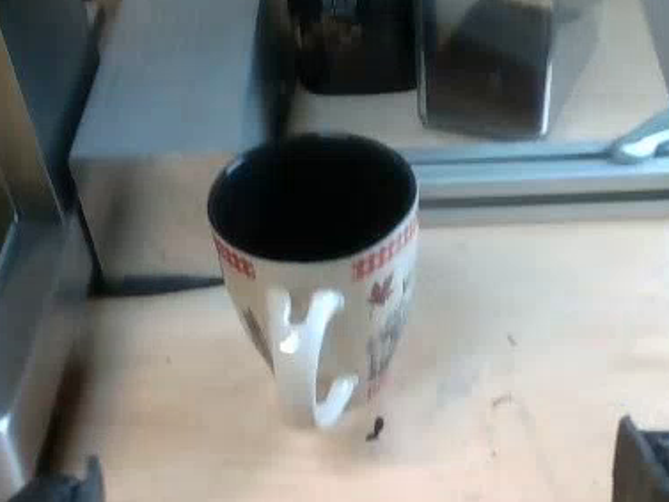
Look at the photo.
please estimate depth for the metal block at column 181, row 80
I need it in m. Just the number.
0.533
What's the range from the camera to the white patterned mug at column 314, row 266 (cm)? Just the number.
39.5
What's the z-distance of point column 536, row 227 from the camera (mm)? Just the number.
552
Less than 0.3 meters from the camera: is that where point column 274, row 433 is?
No
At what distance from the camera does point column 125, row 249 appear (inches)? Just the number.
20.5
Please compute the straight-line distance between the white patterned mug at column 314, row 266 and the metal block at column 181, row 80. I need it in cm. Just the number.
17.7
